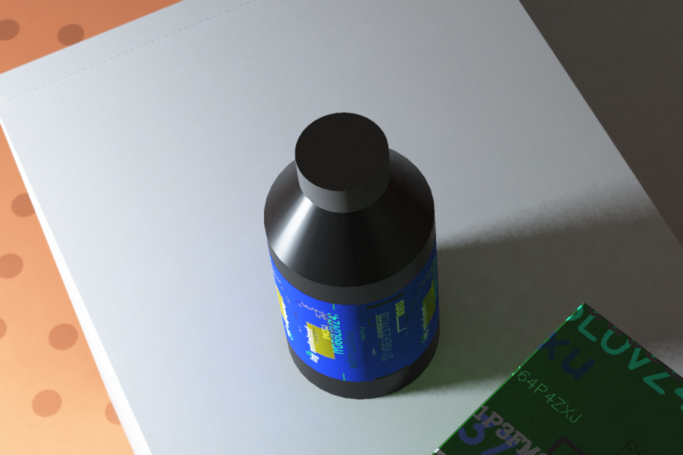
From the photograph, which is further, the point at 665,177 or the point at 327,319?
the point at 665,177

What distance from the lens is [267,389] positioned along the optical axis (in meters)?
0.69

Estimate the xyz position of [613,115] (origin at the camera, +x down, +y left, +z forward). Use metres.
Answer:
(-0.055, -0.133, 0.910)

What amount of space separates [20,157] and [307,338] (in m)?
0.16

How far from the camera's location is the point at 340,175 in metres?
0.59

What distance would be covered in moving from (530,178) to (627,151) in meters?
0.22

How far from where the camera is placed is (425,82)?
0.75m

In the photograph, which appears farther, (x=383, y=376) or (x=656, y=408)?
(x=383, y=376)

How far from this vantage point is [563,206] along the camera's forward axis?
2.362 feet

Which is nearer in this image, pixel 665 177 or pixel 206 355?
pixel 206 355

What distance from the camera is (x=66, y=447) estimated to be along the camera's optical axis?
1.00 metres

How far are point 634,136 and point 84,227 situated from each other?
31.5cm

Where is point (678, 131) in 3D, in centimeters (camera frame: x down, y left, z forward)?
(-4.7, -16.4, 90.9)

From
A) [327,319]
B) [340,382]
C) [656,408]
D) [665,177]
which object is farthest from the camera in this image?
[665,177]

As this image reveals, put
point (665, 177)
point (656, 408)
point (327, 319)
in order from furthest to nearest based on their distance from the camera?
point (665, 177), point (327, 319), point (656, 408)

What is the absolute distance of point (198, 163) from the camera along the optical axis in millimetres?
741

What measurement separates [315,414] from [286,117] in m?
0.13

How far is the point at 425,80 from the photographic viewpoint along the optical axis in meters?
0.76

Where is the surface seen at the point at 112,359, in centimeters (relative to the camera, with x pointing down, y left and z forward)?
(4.9, 8.6, 69.9)

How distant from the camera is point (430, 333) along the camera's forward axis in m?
0.67

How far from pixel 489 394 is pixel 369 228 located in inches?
4.29

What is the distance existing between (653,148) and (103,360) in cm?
30.7

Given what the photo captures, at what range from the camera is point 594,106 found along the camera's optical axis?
2.975 ft
